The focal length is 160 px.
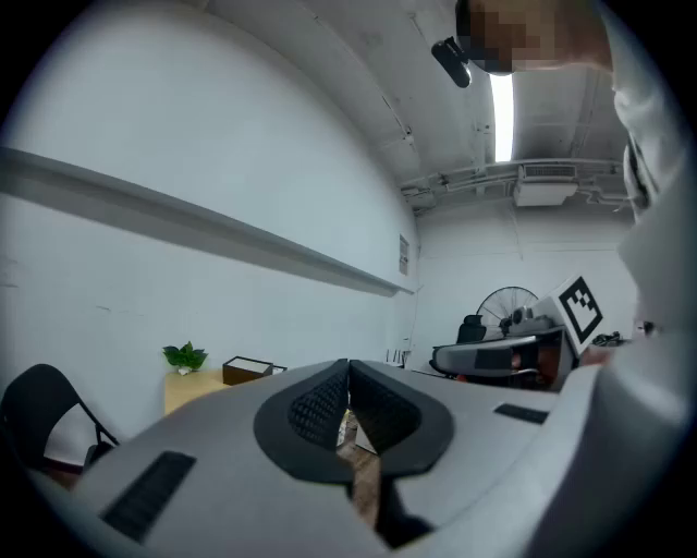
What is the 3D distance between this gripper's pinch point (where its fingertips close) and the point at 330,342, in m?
1.39

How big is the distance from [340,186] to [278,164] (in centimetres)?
59.4

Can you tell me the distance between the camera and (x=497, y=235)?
7.338 ft

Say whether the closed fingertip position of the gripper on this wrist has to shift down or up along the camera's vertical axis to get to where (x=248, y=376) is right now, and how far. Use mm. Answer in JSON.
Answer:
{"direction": "down", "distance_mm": 381}

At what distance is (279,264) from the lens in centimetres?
103.5

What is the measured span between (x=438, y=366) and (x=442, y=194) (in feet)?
11.59

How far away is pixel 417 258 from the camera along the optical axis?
9.761 ft

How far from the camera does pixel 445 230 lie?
2800mm

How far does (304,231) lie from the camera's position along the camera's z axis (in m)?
1.00

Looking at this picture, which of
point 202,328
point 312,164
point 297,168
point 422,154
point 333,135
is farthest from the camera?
point 422,154

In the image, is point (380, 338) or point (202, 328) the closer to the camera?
point (202, 328)

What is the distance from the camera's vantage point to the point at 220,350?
71.6cm

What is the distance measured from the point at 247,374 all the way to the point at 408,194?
316.9 centimetres

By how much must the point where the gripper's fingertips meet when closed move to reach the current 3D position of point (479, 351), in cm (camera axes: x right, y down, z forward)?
(10.7, 1.1, 0.5)

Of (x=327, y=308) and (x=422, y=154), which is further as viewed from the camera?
(x=422, y=154)

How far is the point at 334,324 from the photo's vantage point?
4.698 ft

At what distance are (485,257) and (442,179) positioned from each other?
1.49m

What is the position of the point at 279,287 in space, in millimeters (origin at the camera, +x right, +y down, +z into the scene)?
(-454, 59, 1031)

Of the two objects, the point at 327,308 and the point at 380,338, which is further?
the point at 380,338

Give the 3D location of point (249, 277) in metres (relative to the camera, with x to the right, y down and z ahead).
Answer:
(-0.575, -0.005, 0.878)

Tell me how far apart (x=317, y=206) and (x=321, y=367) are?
3.807 ft

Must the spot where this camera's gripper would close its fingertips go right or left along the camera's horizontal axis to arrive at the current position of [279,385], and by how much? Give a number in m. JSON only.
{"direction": "left", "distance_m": 0.044}

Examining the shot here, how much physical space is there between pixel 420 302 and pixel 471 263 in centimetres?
111.4

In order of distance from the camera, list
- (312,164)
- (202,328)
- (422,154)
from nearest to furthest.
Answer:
(202,328), (312,164), (422,154)

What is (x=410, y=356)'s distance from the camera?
2.62m

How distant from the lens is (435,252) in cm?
284.3

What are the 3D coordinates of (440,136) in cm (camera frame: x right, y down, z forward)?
(119.8, -184.8, 158.3)
